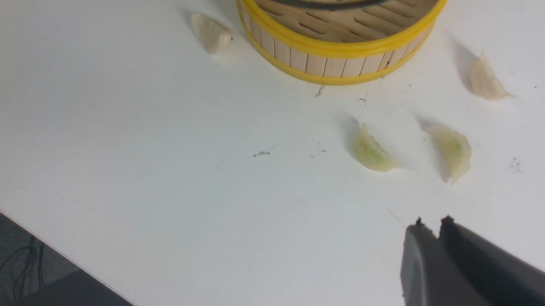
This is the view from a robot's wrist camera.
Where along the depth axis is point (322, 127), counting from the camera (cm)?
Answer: 39.9
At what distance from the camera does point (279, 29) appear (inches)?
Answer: 14.2
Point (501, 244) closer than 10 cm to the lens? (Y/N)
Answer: N
